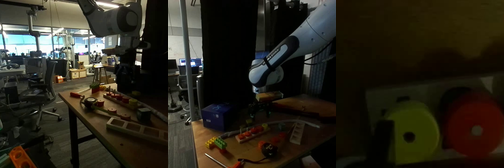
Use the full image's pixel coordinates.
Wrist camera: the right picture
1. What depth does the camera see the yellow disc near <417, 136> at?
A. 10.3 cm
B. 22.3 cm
B
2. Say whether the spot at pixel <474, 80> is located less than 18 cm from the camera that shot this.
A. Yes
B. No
B
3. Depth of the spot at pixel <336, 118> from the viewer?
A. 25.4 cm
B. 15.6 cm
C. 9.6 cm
A
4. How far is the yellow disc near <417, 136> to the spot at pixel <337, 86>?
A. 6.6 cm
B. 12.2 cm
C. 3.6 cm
A
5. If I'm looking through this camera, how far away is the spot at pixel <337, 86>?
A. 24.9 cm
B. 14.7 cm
A
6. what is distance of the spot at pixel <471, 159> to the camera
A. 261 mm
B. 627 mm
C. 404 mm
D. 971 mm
A
